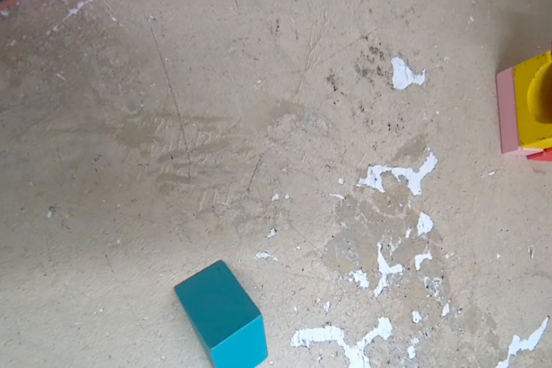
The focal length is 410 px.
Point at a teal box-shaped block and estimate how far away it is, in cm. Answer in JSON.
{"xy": [225, 317], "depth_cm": 20.2}
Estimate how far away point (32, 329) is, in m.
0.187
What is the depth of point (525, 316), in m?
0.328
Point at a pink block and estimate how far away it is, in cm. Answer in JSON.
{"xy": [506, 88], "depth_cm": 31.9}
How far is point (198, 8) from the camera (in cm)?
22.7
